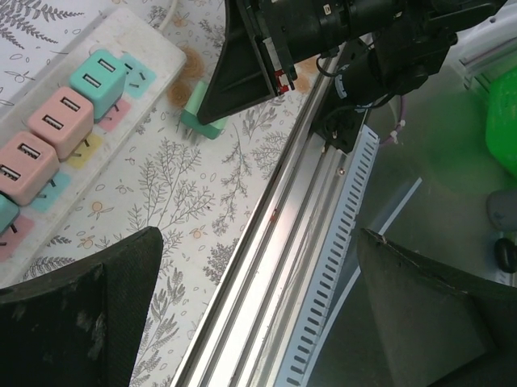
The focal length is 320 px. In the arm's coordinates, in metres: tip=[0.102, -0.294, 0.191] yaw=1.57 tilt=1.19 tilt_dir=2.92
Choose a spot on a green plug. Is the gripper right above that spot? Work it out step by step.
Green plug: at (200, 126)
Spot straight below the gripper: (171, 257)
Gap right in the image ≈ 0.016 m
Gap up in the image ≈ 0.134 m
Image right, in the arm's axes = (cos(yaw), sin(yaw)) = (cos(1.57), sin(1.57)) = (0.001, 1.000)
Image up, in the arm's axes = (-sin(yaw), cos(yaw)) = (-1.000, 0.001)
Move = gap right × image right + gap up × image up = 0.016 × (0.001, 1.000) + 0.134 × (-1.000, 0.001) = (-0.134, 0.016) m
New position = tip + move = (0.102, -0.294) + (-0.134, 0.016) = (-0.032, -0.278) m
Length of the move = √((-0.134)² + 0.016²) = 0.135 m
Lined up (within 0.02 m)? 0.135 ≥ 0.02, so no
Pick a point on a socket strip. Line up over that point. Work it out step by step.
Socket strip: at (157, 45)
Spot straight below the gripper: (171, 257)
Gap right in the image ≈ -0.037 m
Gap up in the image ≈ 0.202 m
Image right, in the arm's axes = (cos(yaw), sin(yaw)) = (cos(1.57), sin(1.57)) = (0.001, 1.000)
Image up, in the arm's axes = (-sin(yaw), cos(yaw)) = (-1.000, 0.001)
Move = gap right × image right + gap up × image up = -0.037 × (0.001, 1.000) + 0.202 × (-1.000, 0.001) = (-0.202, -0.037) m
New position = tip + move = (0.102, -0.294) + (-0.202, -0.037) = (-0.100, -0.331) m
Length of the move = √((-0.202)² + (-0.037)²) = 0.205 m
Lined up to begin with (within 0.02 m)? 0.205 ≥ 0.02, so no
